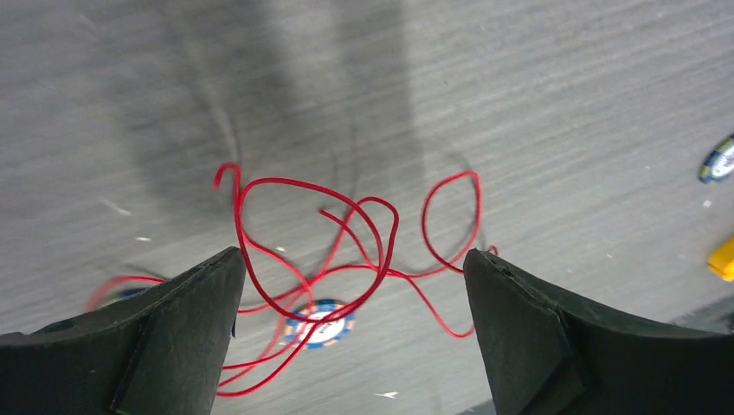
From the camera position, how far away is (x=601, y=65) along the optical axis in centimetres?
16.6

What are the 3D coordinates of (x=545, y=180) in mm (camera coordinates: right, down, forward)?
(97, -15, 201)

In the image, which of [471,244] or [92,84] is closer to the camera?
[92,84]

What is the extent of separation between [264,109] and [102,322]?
8.4 cm

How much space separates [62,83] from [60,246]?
65mm

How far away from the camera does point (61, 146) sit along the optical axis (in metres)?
0.119

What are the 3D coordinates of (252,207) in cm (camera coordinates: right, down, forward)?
(-4.8, 0.0, 15.5)

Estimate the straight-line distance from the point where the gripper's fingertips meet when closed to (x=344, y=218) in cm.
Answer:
3.0

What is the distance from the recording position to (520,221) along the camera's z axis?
0.217 m

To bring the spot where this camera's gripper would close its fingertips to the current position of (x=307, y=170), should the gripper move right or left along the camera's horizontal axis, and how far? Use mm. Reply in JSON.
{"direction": "left", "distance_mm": 21}

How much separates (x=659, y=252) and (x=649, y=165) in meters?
0.114

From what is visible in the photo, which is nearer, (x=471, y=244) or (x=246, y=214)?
(x=246, y=214)

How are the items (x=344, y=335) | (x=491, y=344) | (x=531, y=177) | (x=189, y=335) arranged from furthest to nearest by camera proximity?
(x=344, y=335), (x=531, y=177), (x=491, y=344), (x=189, y=335)

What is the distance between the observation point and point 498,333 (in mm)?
114

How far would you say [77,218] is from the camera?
0.135m

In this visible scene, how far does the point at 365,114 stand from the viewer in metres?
0.146

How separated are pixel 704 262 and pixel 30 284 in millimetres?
478

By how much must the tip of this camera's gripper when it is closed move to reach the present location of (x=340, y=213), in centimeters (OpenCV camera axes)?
(-0.9, -1.6, 2.3)

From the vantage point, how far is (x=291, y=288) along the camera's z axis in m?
0.191

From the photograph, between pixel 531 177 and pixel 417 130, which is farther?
pixel 531 177

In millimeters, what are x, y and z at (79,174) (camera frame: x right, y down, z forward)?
(-98, -12, 126)

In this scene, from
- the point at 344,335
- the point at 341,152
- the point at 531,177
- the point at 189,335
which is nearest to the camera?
the point at 189,335

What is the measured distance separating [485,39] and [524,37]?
0.058ft

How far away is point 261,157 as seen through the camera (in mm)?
143

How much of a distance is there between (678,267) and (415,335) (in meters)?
0.253

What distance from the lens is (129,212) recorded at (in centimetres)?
14.0

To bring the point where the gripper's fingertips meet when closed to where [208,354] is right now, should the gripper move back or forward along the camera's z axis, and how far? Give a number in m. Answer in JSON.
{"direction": "back", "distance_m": 0.039}
